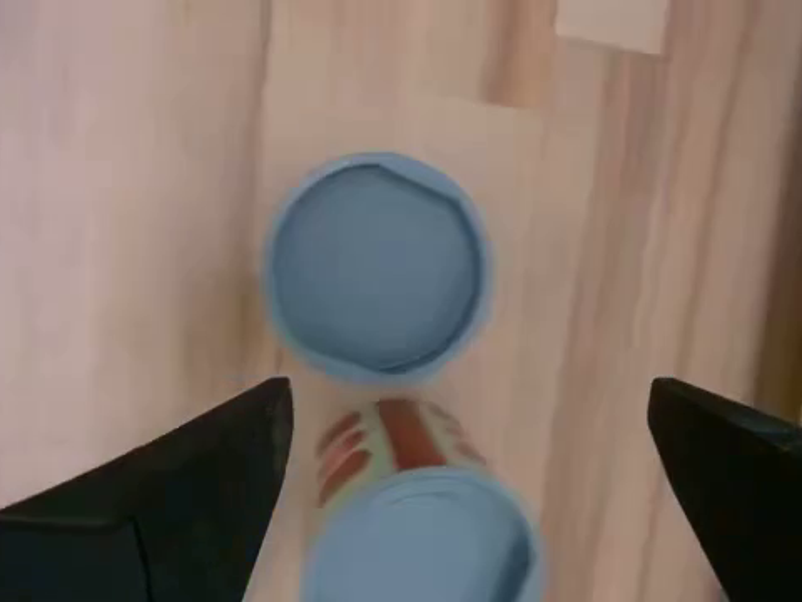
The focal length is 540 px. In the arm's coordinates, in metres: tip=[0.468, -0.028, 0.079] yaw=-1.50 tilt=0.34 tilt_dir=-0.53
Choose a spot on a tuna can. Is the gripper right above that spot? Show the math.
Tuna can: pixel (378, 263)
Spot straight below the gripper: (430, 354)
Offset right in the picture: about -0.015 m
Offset up in the picture: about 0.026 m
Picture right, in the arm's axes = (cos(yaw), sin(yaw)) = (cos(-1.50), sin(-1.50)) = (0.071, -0.997)
Picture up, in the arm's axes = (-sin(yaw), cos(yaw)) = (0.997, 0.071)
Move = offset right * picture right + offset up * picture up = -0.015 * (0.071, -0.997) + 0.026 * (0.997, 0.071) = (0.025, 0.017) m
Goal = tip + move = (0.468, -0.028) + (0.025, 0.017) = (0.493, -0.011) m
Distance to move = sqrt(0.025^2 + 0.017^2) = 0.030 m
Lined up (within 0.02 m)? 0.030 >= 0.02, so no
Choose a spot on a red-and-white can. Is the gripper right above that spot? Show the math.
Red-and-white can: pixel (401, 504)
Spot straight below the gripper: (430, 354)
Offset right in the picture: about -0.012 m
Offset up in the picture: about -0.034 m
Picture right, in the arm's axes = (cos(yaw), sin(yaw)) = (cos(-1.50), sin(-1.50)) = (0.071, -0.997)
Picture up, in the arm's axes = (-sin(yaw), cos(yaw)) = (0.997, 0.071)
Move = offset right * picture right + offset up * picture up = -0.012 * (0.071, -0.997) + (-0.034) * (0.997, 0.071) = (-0.035, 0.010) m
Goal = tip + move = (0.468, -0.028) + (-0.035, 0.010) = (0.433, -0.018) m
Distance to move = sqrt((-0.035)^2 + 0.010^2) = 0.036 m
Lined up (within 0.02 m)? 0.036 >= 0.02, so no
